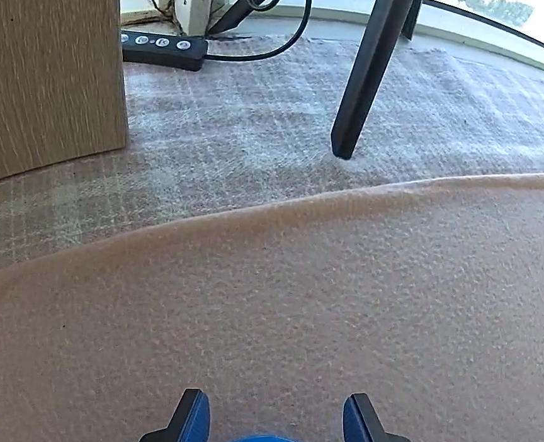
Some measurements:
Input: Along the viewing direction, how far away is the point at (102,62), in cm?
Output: Approximately 14.7 cm.
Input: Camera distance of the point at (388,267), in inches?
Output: Approximately 7.0 in.
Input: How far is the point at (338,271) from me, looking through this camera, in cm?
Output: Approximately 17.0 cm.
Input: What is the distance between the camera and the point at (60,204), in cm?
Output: Approximately 16.2 cm.
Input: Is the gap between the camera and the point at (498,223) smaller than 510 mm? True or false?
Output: True.
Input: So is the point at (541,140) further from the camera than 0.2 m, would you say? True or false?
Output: True.
